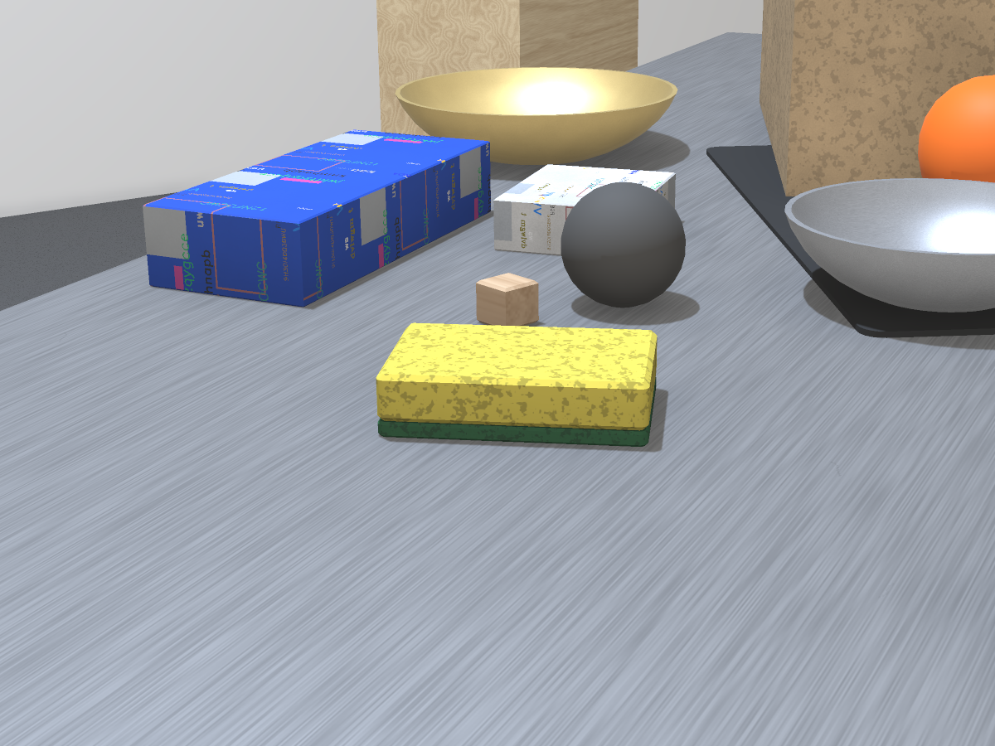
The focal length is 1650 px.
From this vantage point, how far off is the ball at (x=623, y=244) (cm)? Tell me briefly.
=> Roughly 72 cm.
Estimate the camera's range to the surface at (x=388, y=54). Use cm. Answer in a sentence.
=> It's about 255 cm away.
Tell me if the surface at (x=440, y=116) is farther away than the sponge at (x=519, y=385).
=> Yes
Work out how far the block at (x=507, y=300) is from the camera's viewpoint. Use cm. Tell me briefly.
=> Estimated at 72 cm.
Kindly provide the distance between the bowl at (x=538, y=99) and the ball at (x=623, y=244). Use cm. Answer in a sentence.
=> It's about 44 cm.
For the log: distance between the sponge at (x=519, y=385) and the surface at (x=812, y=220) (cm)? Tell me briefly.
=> 25 cm or so.
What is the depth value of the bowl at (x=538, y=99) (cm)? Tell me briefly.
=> Depth: 115 cm.
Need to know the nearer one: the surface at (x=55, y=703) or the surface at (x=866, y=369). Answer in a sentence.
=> The surface at (x=55, y=703) is in front.
